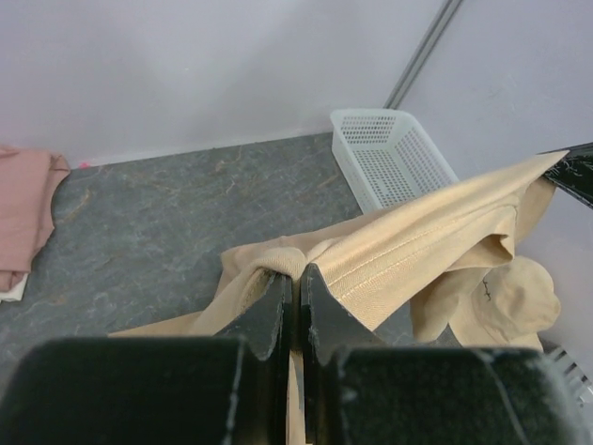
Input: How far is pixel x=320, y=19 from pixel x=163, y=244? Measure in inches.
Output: ~21 in
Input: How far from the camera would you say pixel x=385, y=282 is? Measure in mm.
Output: ~168 mm
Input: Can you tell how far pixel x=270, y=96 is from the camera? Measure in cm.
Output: ~83 cm
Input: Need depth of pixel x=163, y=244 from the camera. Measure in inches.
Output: ~27 in
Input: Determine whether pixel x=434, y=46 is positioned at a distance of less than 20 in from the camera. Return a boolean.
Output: False
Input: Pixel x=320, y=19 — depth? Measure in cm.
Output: ~72 cm
